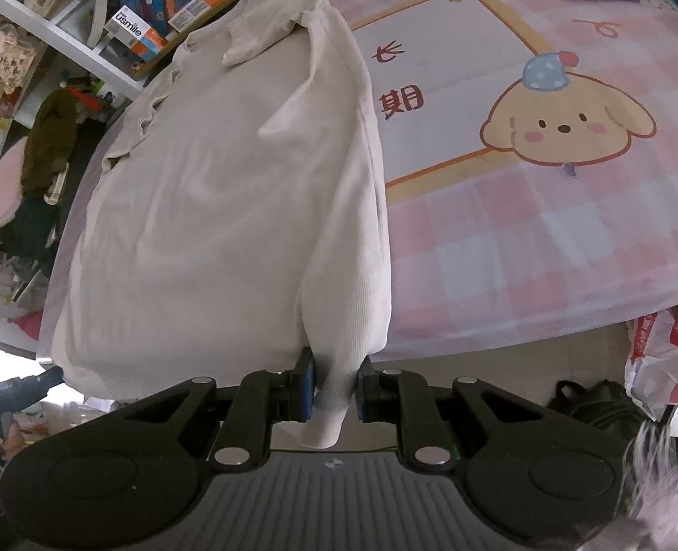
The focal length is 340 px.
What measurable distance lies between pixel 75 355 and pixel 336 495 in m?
0.42

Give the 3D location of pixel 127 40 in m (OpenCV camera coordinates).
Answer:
(-0.432, -0.485, 0.475)

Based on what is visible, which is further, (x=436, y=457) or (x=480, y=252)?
(x=480, y=252)

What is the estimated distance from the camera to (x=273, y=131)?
0.726ft

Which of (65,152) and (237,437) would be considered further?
(65,152)

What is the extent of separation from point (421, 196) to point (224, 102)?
0.26 meters

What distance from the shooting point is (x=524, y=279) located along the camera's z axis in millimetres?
129

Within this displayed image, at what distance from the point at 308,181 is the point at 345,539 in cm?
17.7

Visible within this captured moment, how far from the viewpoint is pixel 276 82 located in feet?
0.88

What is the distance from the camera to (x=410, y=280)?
155 millimetres

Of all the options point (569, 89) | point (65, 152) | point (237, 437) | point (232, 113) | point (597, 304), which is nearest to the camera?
point (237, 437)

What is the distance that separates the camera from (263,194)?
8.24 inches

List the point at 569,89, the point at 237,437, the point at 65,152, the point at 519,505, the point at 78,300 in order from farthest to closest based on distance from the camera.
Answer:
the point at 65,152
the point at 78,300
the point at 569,89
the point at 237,437
the point at 519,505

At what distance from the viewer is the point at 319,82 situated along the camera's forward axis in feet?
0.76

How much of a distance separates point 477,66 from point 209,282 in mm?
225

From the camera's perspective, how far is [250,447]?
0.192 feet

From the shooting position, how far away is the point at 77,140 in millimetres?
625

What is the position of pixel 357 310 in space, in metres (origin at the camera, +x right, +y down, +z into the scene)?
(0.007, 0.013, 0.124)

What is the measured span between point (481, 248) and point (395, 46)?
7.10 inches

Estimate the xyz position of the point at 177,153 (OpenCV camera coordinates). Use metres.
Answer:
(-0.175, -0.133, 0.325)

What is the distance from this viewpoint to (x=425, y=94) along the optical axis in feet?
0.61

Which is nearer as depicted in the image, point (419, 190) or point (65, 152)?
point (419, 190)

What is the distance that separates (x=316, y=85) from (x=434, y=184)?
13.7cm
